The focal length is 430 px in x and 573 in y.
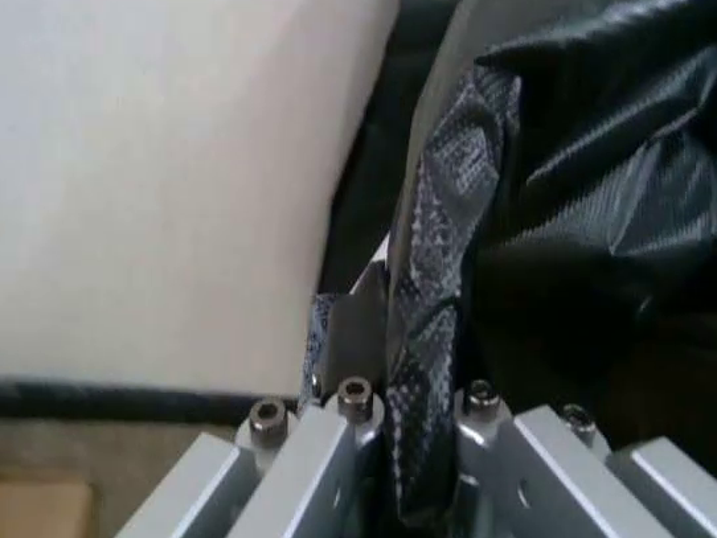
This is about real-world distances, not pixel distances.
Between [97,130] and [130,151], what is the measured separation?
0.94 inches

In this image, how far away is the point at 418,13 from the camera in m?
0.239

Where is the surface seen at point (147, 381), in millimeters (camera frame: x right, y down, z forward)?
(-239, 96, 479)

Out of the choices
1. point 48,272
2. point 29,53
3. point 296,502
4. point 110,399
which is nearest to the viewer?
point 296,502

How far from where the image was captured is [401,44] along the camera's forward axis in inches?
9.74

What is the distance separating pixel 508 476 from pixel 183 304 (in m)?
0.396

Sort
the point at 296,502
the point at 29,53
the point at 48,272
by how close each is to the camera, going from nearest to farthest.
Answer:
1. the point at 296,502
2. the point at 29,53
3. the point at 48,272

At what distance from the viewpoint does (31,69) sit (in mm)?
286

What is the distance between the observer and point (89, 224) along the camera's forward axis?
35.7cm

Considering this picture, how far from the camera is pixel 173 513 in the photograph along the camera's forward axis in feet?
0.226

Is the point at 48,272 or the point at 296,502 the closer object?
the point at 296,502

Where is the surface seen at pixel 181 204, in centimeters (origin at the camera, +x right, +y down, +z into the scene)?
(-14.8, -4.0, 36.0)

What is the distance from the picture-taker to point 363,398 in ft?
0.308

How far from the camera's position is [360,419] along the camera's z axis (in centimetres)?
9.3

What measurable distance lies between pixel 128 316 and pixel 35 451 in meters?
0.171

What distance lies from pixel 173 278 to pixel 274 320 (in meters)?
0.106

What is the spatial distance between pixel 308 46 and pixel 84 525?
398 mm

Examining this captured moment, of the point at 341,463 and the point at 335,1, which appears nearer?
the point at 341,463

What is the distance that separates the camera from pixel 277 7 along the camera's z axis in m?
0.288

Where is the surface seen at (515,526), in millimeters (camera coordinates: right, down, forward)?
(31, 38, 83)

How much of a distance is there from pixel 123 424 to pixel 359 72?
1.362 feet

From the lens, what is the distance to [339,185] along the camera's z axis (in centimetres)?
31.2

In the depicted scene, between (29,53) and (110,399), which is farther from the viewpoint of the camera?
(110,399)
